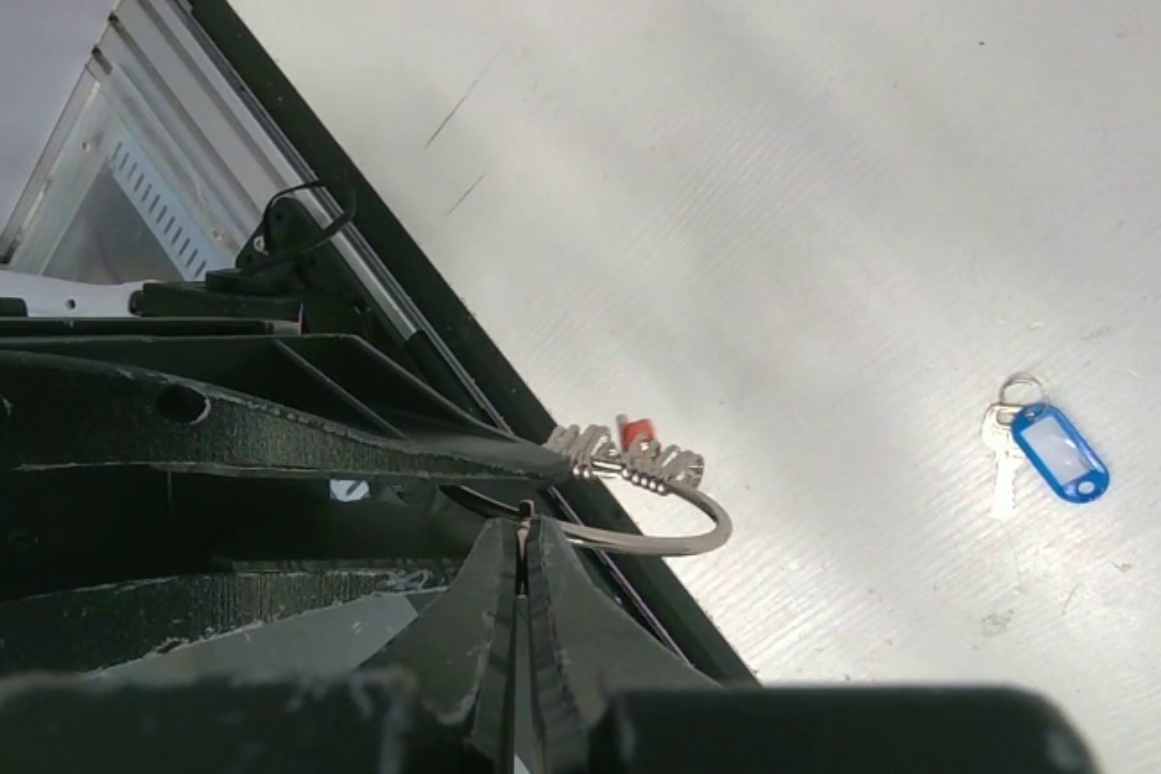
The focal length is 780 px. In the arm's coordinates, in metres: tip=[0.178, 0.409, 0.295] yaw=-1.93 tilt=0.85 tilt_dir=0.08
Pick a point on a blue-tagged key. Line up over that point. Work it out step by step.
Blue-tagged key: at (1057, 452)
Where the gripper would land: (768, 406)
Error right in the picture ≈ 0.126 m
Error up in the picture ≈ -0.016 m
Picture right, in the arm's axes = (cos(yaw), sin(yaw)) = (cos(-1.93), sin(-1.93)) = (-0.352, -0.936)
Picture up, in the arm's axes = (-sin(yaw), cos(yaw)) = (0.936, -0.352)
Move = error right × picture right + error up × picture up = 0.126 × (-0.352, -0.936) + (-0.016) × (0.936, -0.352) = (-0.059, -0.112) m
New position = tip + move = (0.178, 0.409) + (-0.059, -0.112) = (0.119, 0.297) m
Distance to move = √((-0.059)² + (-0.112)²) = 0.127 m
Already lined up (within 0.02 m)? 0.127 ≥ 0.02, so no
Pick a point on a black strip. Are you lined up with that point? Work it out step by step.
Black strip: at (705, 645)
Where the gripper would land: (768, 406)
Error right in the picture ≈ -0.033 m
Error up in the picture ≈ -0.137 m
Picture right, in the arm's axes = (cos(yaw), sin(yaw)) = (cos(-1.93), sin(-1.93)) = (-0.352, -0.936)
Picture up, in the arm's axes = (-sin(yaw), cos(yaw)) = (0.936, -0.352)
Move = error right × picture right + error up × picture up = -0.033 × (-0.352, -0.936) + (-0.137) × (0.936, -0.352) = (-0.117, 0.079) m
New position = tip + move = (0.178, 0.409) + (-0.117, 0.079) = (0.061, 0.488) m
Distance to move = √((-0.117)² + 0.079²) = 0.141 m
Lined up (within 0.02 m)? 0.141 ≥ 0.02, so no
